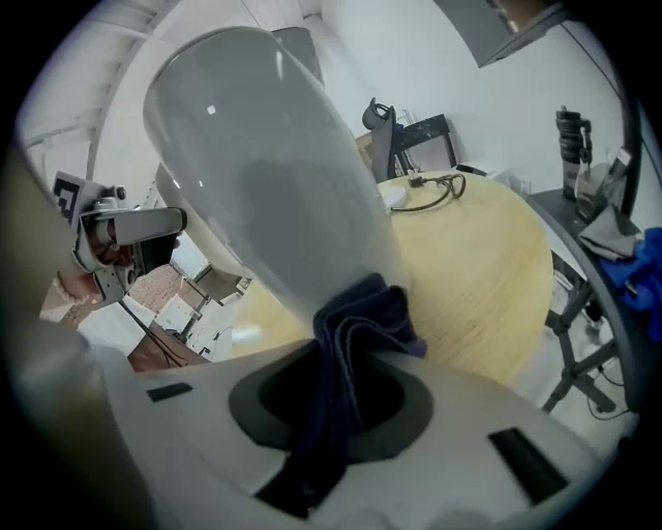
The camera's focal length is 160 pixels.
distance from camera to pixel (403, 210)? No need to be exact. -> About 25 centimeters from the camera.
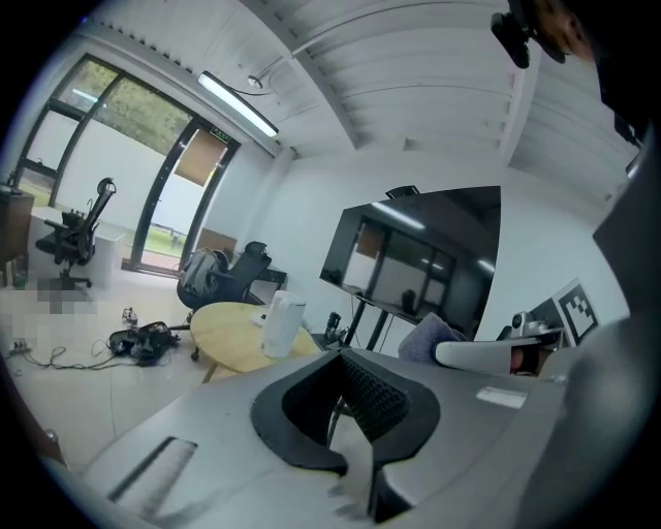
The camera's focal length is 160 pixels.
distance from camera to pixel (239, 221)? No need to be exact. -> About 240 centimeters from the camera.
